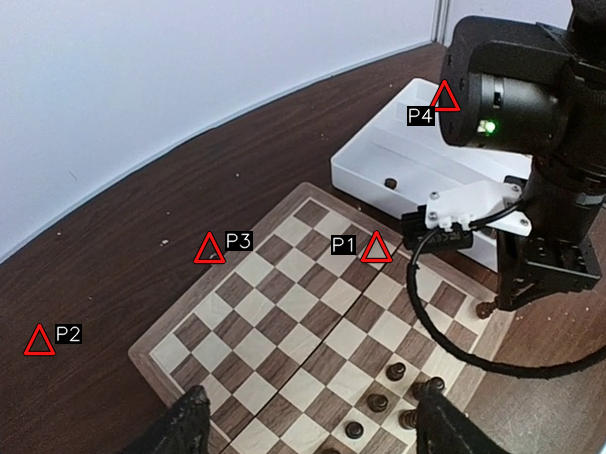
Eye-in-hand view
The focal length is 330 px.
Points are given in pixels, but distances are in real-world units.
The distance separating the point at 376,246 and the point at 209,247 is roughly 8 in.
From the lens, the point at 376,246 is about 14 in away.
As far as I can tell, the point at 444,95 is 7 in from the camera.
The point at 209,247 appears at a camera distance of 16 in.
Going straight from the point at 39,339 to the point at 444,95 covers 20 in.
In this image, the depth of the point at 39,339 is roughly 13 in.
